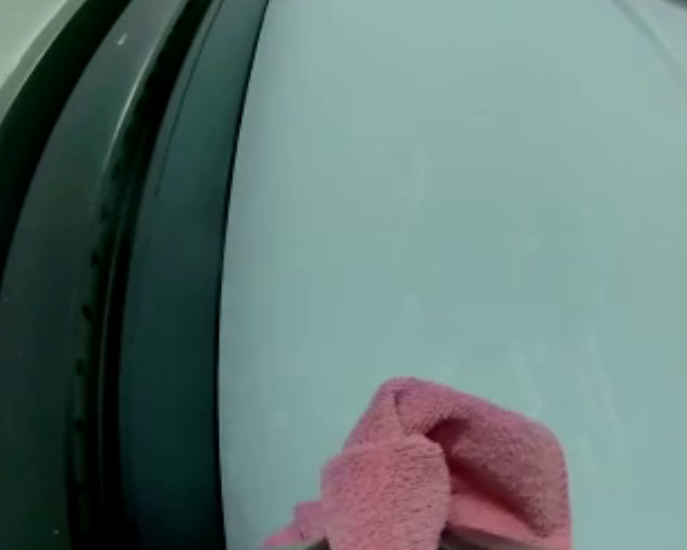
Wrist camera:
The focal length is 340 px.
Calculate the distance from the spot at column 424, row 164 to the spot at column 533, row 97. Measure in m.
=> 0.106 m
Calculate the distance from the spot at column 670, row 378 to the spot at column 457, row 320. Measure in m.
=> 0.124 m
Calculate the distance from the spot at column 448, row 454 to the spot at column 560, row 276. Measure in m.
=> 0.117 m
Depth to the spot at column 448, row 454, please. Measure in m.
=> 0.091 m
